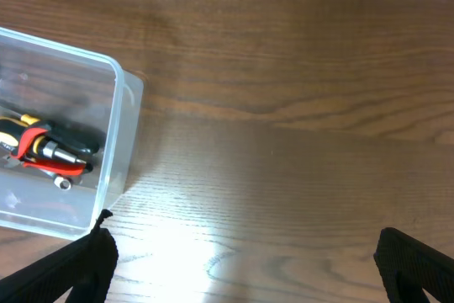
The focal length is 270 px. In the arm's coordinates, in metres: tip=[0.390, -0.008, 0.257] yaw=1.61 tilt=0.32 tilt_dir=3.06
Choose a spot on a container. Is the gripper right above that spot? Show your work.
Container: pixel (58, 82)
Going straight down, the gripper lands at: (236, 154)
Offset right in the picture ≈ -0.227 m
Offset up in the picture ≈ 0.092 m
Picture right, in the arm's axes = (cos(yaw), sin(yaw)) = (cos(1.61), sin(1.61)) = (-0.039, 0.999)
Picture up, in the arm's axes = (-sin(yaw), cos(yaw)) = (-0.999, -0.039)
Move = offset right · picture right + offset up · picture up = -0.227 · (-0.039, 0.999) + 0.092 · (-0.999, -0.039) = (-0.083, -0.230) m
Goal = tip + move = (0.390, -0.008) + (-0.083, -0.230) = (0.307, -0.238) m
Length of the move = √((-0.083)² + (-0.230)²) = 0.245 m
Lined up (within 0.02 m)? 0.245 ≥ 0.02, so no
